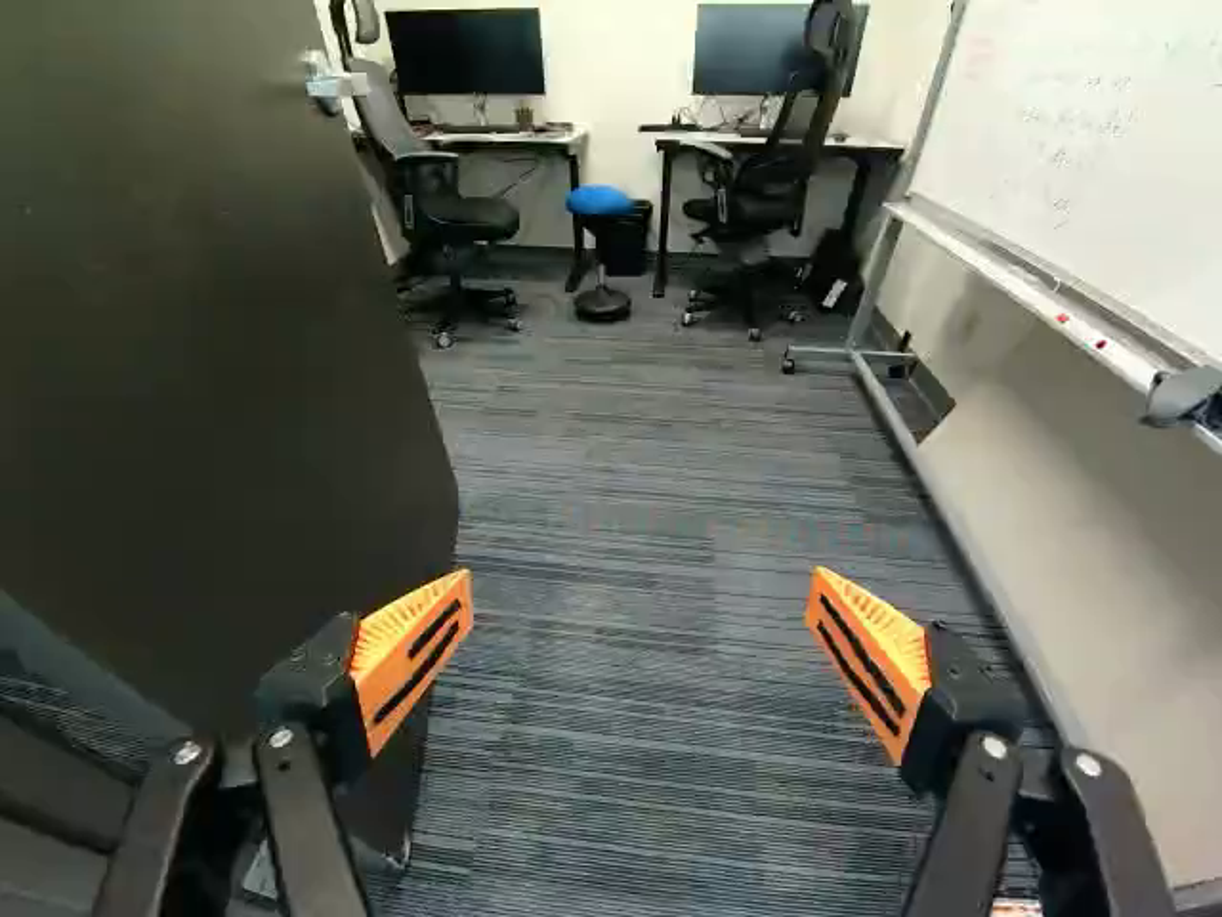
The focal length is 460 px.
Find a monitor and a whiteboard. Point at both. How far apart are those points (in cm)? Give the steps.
Monitor: at (451, 52), depth ≈ 235.6 cm
Whiteboard: at (1075, 138), depth ≈ 89.3 cm
Difference in the image plane ≈ 241.0 cm
Depth difference = 235.6 - 89.3 = 146.3 cm
Total distance = √(difference in the image plane² + depth difference²) = √(241.0² + 146.3²) = 281.9 cm
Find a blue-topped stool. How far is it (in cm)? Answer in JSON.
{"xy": [600, 214], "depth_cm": 211.6}
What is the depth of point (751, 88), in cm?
238.2
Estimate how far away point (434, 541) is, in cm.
110.9
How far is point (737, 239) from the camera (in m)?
2.24
